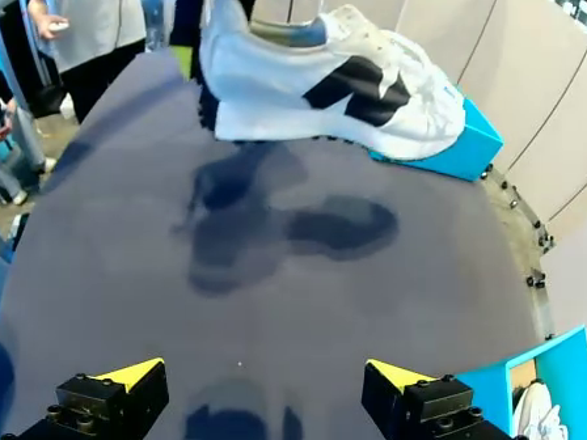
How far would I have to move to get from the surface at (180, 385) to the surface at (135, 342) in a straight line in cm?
My estimate is 7.6 cm.
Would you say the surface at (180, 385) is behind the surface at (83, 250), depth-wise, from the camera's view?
No
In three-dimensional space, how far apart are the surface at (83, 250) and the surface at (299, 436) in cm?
38.2 cm
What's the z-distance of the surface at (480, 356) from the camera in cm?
32.5 cm.
